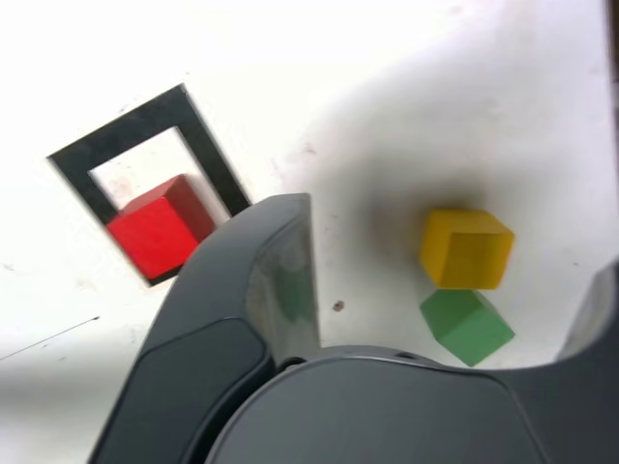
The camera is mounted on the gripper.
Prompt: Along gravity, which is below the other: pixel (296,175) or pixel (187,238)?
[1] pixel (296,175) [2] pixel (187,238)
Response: 1

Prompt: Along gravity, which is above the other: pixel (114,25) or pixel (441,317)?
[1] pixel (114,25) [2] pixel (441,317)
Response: 2

